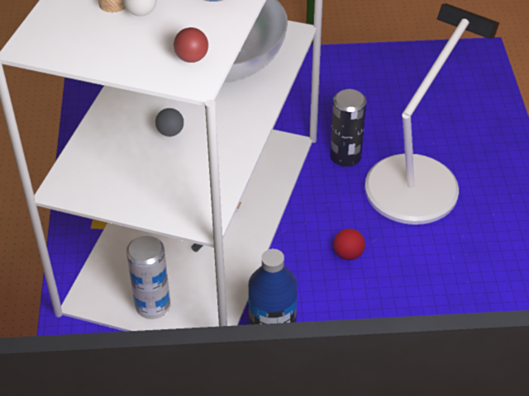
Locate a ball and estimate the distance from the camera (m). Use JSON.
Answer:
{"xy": [349, 244], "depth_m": 1.580}

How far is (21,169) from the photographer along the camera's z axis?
1.31 m

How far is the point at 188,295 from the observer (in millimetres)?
1561

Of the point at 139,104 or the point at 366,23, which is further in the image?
the point at 366,23

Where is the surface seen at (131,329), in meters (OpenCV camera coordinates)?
(-0.193, 0.192, 1.519)

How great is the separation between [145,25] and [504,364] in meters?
0.56

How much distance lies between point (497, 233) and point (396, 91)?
1.205ft

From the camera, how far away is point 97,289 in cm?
157.0

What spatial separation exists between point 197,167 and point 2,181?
4.543 ft

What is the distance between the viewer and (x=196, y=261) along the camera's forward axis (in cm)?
160.7

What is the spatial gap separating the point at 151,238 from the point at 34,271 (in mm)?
1079

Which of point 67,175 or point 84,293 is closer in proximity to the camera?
point 67,175

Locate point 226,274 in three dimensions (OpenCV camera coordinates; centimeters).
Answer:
(-5.9, 11.7, 158.9)

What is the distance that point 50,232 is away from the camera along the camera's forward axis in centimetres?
165.8

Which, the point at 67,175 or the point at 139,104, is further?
the point at 139,104

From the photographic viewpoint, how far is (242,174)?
139.8 centimetres

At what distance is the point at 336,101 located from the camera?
5.467 ft

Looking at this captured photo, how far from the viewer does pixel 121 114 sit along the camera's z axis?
148.1 cm
